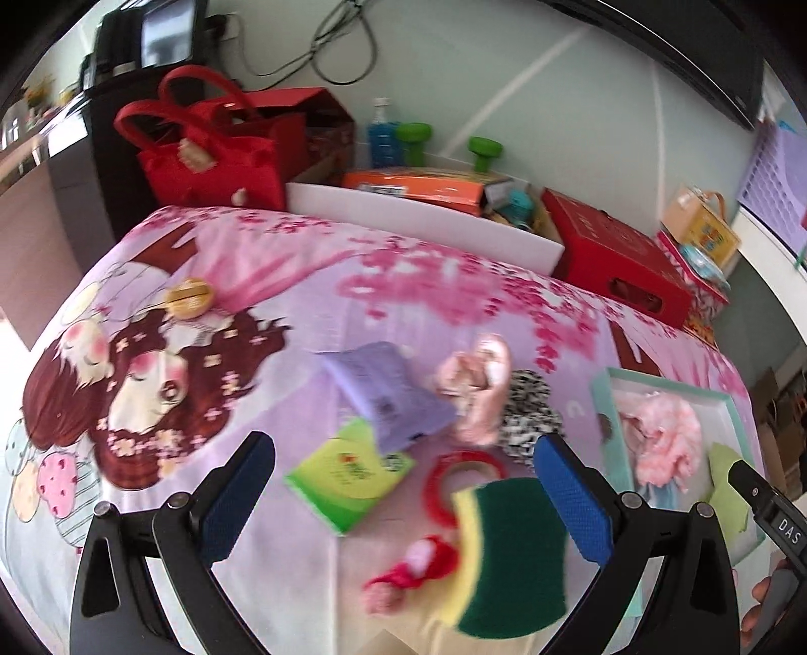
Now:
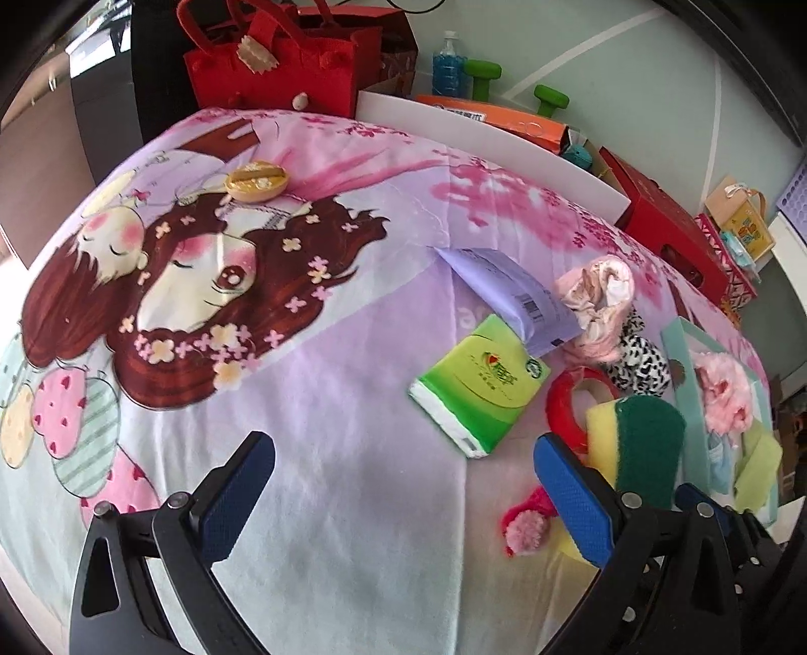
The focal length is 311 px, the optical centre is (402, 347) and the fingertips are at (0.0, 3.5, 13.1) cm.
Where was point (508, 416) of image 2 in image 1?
[362, 505]
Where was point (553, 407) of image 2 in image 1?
[427, 490]
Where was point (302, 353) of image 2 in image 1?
[215, 453]
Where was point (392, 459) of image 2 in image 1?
[276, 535]
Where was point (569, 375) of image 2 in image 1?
[441, 461]
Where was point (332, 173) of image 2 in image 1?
[253, 281]
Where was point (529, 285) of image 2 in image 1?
[392, 386]
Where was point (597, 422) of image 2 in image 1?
[461, 505]
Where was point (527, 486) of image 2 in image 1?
[393, 559]
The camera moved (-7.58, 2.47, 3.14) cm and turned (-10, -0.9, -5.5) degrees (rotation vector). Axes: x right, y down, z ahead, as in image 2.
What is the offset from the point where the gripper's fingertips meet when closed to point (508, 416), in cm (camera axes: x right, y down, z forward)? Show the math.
In image 1: (362, 505)
Lens distortion: too large to triangulate
Depth ≈ 13.5 cm
Right of the camera ≈ 4.9 cm
Down from the camera ≈ 3.2 cm
From the fingertips = (right, down, depth) - fingertips = (4.9, 3.2, 13.5) - (0.0, 3.5, 13.1) = (4.9, -0.3, 0.4) cm
Between the fingers? maybe
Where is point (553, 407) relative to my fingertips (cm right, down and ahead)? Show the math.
In image 1: (427, 490)
Lens distortion: too large to triangulate
Depth ≈ 15.8 cm
Right of the camera ≈ 8.5 cm
Down from the camera ≈ 3.4 cm
From the fingertips = (right, down, depth) - fingertips = (8.5, 3.4, 15.8) - (0.0, 3.5, 13.1) = (8.5, -0.1, 2.7) cm
Between the fingers? no
